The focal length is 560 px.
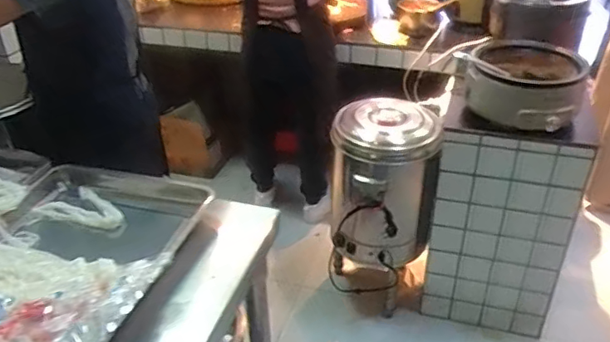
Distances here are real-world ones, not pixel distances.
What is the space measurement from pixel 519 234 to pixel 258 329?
85.3cm

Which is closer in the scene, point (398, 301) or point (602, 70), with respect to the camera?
point (398, 301)

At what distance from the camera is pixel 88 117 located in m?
1.55

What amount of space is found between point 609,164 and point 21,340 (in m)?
2.15

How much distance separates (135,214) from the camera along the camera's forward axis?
1125mm

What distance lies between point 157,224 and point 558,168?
1063 mm

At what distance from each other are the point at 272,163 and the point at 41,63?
1.34m

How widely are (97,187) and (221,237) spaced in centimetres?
30.7

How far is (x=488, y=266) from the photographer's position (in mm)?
1750

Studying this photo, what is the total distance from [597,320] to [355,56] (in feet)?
4.12

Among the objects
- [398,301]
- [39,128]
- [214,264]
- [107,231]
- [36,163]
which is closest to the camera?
[214,264]

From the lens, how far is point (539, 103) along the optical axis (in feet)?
4.66

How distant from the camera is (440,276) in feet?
5.96

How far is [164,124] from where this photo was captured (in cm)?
253.6

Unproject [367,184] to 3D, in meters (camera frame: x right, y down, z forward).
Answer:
(0.185, 0.041, 1.652)

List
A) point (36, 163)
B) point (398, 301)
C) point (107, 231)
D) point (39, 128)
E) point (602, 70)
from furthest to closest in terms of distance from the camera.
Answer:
point (602, 70) → point (398, 301) → point (39, 128) → point (36, 163) → point (107, 231)

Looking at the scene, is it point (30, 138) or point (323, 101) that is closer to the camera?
point (30, 138)

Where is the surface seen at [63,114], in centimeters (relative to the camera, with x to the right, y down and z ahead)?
(-66.4, -15.4, 153.8)

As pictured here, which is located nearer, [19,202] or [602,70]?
[19,202]

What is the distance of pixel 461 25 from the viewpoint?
6.877ft

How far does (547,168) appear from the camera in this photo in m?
1.52

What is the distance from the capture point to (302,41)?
2027 mm

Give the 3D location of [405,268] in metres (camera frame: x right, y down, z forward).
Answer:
(0.377, 0.365, 2.088)
